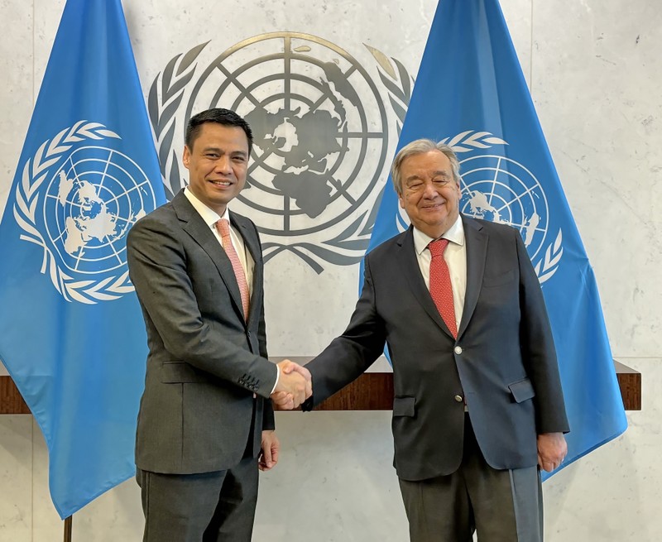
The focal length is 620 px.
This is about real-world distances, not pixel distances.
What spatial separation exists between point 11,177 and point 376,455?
2.01m

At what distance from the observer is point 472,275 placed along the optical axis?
175 centimetres

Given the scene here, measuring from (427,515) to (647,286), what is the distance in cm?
161

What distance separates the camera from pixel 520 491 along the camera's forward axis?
1717mm

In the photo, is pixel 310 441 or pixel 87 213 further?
pixel 310 441

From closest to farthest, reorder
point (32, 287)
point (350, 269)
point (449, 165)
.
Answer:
point (449, 165), point (32, 287), point (350, 269)

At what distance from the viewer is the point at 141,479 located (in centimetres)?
165

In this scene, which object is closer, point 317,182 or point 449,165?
point 449,165

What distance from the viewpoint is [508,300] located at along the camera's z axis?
68.4 inches

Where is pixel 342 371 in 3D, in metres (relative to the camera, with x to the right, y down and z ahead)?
(0.04, 0.32, 1.96)

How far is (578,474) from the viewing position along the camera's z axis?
9.14 feet

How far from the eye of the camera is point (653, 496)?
2.79 meters

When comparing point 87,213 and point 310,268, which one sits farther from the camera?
point 310,268

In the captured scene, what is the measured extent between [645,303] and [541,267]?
2.35 ft

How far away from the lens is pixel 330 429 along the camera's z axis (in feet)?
9.19

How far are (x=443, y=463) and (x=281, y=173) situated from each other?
4.78ft

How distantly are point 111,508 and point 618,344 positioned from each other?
2361mm

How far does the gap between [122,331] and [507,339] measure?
139 centimetres

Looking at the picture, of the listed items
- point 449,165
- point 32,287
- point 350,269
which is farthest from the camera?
point 350,269

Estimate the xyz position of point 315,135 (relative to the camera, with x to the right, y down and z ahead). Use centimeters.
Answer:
(-7, -58, 268)

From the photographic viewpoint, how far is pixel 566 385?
230 cm

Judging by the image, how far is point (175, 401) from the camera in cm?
159

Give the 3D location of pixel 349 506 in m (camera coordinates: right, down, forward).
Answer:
(0.08, 1.06, 2.82)
